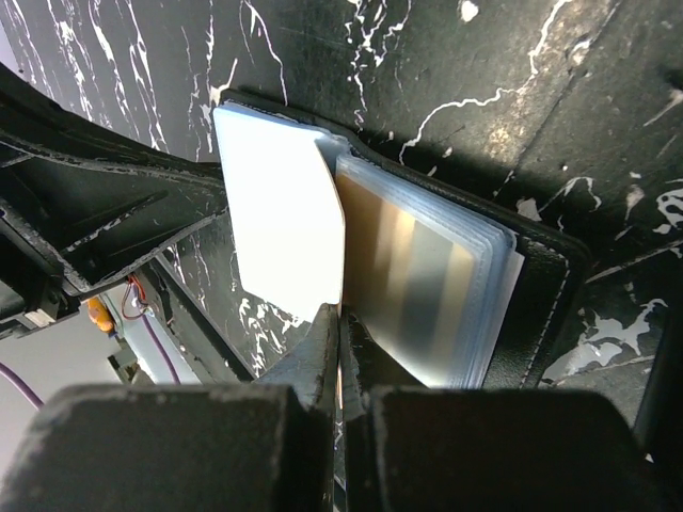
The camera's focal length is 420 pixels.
depth at the spot at (x=273, y=292): 20 cm
depth order the spot at (x=235, y=141) vs the spot at (x=349, y=80) - farther: the spot at (x=235, y=141)
the spot at (x=349, y=80) → the spot at (x=235, y=141) length: 6 cm
viewer distance to the spot at (x=555, y=350): 11 cm
the spot at (x=453, y=345) depth from viewpoint: 12 cm
